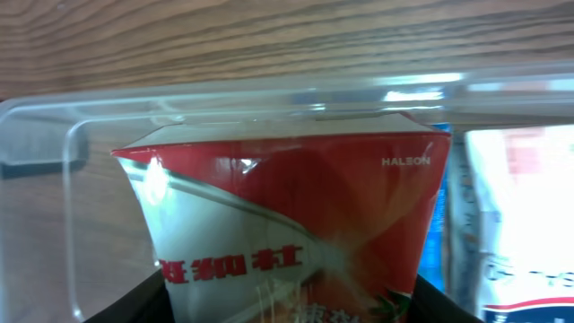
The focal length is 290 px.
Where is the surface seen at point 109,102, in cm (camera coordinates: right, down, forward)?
(-14.1, -4.7, 23.4)

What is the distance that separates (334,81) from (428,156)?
0.461ft

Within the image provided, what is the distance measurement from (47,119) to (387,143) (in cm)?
29.8

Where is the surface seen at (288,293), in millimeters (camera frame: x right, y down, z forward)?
(1, 30, 66)

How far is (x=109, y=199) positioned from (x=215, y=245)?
216mm

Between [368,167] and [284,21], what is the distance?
0.551 ft

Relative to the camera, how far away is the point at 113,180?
0.777ft

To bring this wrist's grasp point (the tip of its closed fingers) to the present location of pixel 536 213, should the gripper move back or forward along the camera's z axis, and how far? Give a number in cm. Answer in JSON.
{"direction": "forward", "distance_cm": 3.4}

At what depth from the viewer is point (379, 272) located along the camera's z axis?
0.07 meters

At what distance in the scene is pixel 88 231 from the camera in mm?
246

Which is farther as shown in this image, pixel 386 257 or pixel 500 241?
pixel 500 241

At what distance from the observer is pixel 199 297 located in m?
0.07

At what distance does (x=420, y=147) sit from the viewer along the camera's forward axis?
0.200 ft

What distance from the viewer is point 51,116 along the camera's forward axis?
249 millimetres

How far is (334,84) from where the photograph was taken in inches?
7.57

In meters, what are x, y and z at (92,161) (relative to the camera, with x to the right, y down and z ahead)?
(-0.160, 0.001, 0.241)

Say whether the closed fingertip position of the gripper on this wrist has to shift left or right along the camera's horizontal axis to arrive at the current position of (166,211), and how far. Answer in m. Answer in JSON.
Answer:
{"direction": "left", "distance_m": 0.026}

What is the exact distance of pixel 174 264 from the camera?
67 mm

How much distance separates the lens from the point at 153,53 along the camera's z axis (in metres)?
0.22

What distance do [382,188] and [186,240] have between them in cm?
4.5

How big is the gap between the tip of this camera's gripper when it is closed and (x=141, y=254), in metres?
0.19

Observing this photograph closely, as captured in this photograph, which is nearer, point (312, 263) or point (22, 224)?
point (312, 263)

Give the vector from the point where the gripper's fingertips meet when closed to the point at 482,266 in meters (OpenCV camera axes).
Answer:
(0.095, 0.016, 0.043)

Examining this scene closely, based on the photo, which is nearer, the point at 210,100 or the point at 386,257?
the point at 386,257

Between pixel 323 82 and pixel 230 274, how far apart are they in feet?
0.51

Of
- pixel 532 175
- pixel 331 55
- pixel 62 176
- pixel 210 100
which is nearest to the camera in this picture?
pixel 532 175

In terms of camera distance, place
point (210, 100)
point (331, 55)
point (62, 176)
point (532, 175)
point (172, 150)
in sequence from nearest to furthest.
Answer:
point (172, 150) → point (532, 175) → point (331, 55) → point (210, 100) → point (62, 176)
